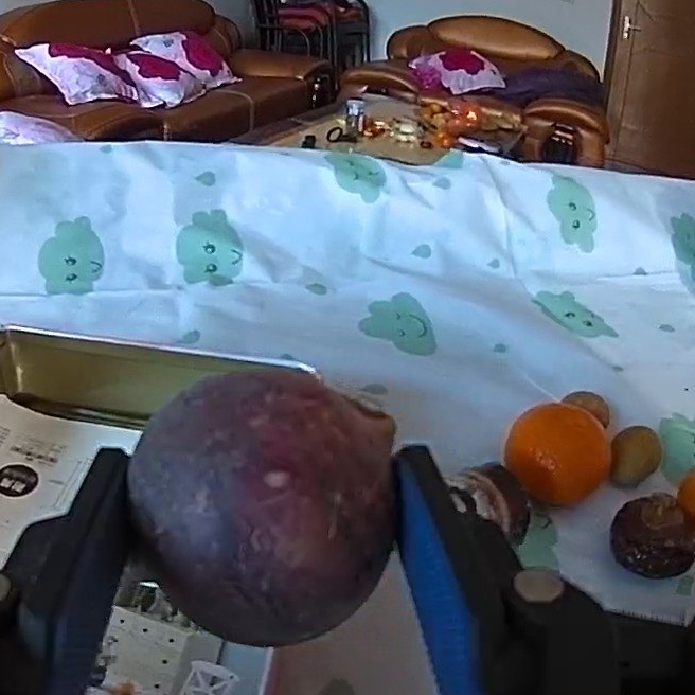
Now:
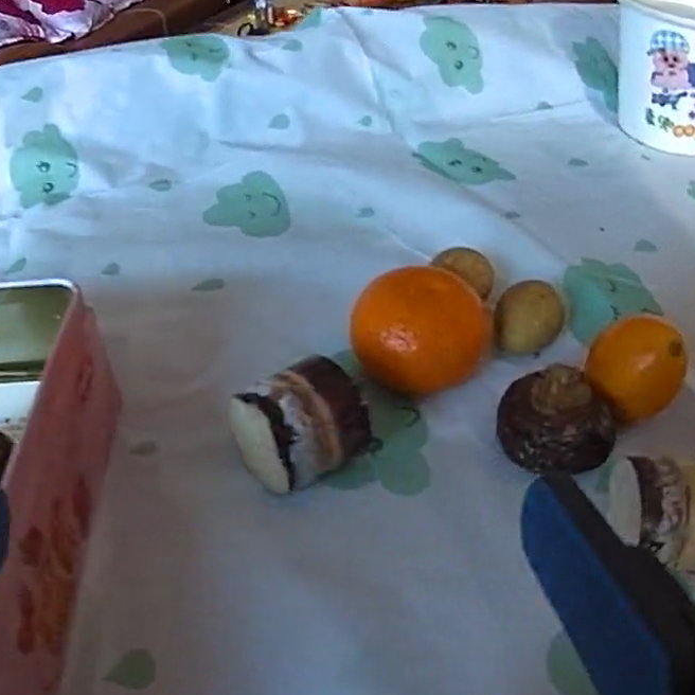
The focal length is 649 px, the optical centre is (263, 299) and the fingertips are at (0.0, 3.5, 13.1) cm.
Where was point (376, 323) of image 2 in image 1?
[532, 444]
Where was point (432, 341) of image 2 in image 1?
[574, 464]
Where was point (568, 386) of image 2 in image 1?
[669, 510]
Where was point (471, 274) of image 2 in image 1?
[599, 415]
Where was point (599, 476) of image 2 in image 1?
[680, 582]
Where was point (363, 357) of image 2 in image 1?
[516, 470]
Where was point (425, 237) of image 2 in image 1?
[549, 378]
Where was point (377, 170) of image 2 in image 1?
[506, 310]
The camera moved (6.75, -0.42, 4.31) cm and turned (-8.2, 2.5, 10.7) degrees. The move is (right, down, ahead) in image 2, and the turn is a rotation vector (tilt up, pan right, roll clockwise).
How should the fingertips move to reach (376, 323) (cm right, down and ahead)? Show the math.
In image 1: (532, 444)
Lens distortion: too large to triangulate
Depth ≈ 20.6 cm
Right of the camera = (x − centre x) × depth ÷ focal length = (376 − 263) × 20.6 ÷ 649 = 3.6 cm
Down from the camera = (y − centre y) × depth ÷ focal length = (323 − 299) × 20.6 ÷ 649 = 0.8 cm
From the fingertips = (right, down, depth) − fingertips = (3.6, 0.8, 20.6) − (0.0, 3.5, 13.1) = (3.6, -2.7, 7.5) cm
Between the fingers? no
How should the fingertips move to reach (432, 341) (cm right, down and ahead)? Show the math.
In image 1: (574, 464)
Lens distortion: too large to triangulate
Depth ≈ 19.9 cm
Right of the camera = (x − centre x) × depth ÷ focal length = (432 − 263) × 19.9 ÷ 649 = 5.2 cm
Down from the camera = (y − centre y) × depth ÷ focal length = (341 − 299) × 19.9 ÷ 649 = 1.3 cm
From the fingertips = (right, down, depth) − fingertips = (5.2, 1.3, 19.9) − (0.0, 3.5, 13.1) = (5.2, -2.2, 6.8) cm
Between the fingers? no
